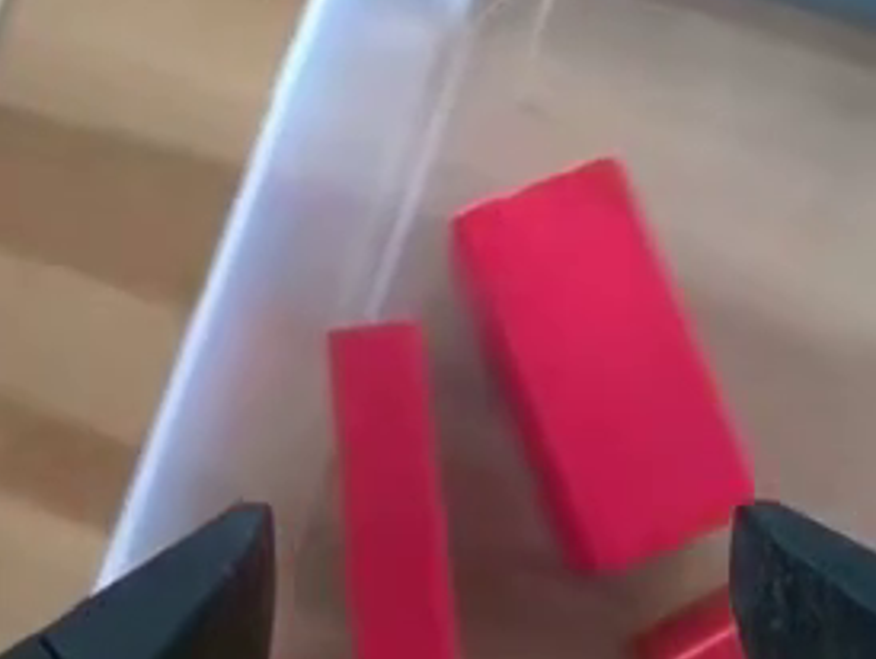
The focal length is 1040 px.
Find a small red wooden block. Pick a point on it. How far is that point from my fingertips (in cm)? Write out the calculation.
Where the fingertips would meet: pixel (517, 545), depth ≈ 10.9 cm
Small red wooden block: pixel (391, 507), depth ≈ 15.8 cm
Forward = object depth − fingertip depth = 15.8 − 10.9 = 4.9 cm
Right of the fingertips ≈ -1.4 cm
Down from the fingertips ≈ 0.2 cm
Distance = √(forward² + right² + down²) = √(4.9² + (-1.4)² + 0.2²) = 5.1 cm
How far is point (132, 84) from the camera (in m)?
0.205
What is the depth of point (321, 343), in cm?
19.8
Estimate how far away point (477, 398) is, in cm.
19.7
